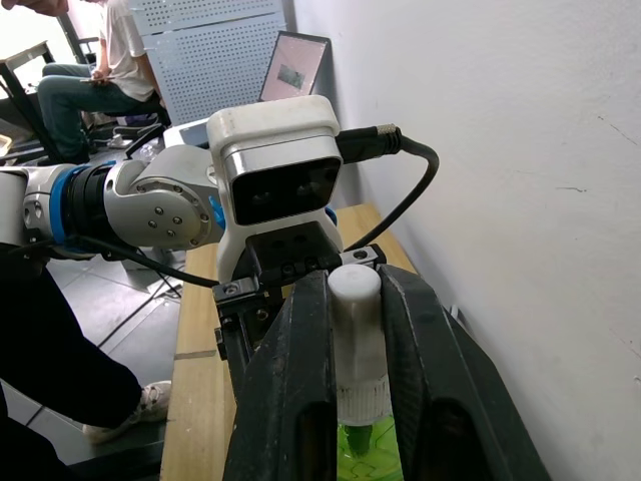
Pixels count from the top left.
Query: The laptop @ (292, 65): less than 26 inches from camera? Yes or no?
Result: No
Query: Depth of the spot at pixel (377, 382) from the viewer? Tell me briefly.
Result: Approximately 4.2 inches.
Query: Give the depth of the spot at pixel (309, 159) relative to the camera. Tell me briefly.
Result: Depth: 5.3 inches.
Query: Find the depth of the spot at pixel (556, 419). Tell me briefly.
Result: Estimated at 12.5 inches.
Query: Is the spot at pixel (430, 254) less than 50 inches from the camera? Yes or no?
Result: Yes
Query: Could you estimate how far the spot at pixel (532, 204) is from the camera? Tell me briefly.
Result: The camera is 11.5 inches from the spot at pixel (532, 204).
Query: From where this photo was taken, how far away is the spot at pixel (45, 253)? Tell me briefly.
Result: I'd estimate 9.8 inches.
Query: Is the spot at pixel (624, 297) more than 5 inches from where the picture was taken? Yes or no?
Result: Yes
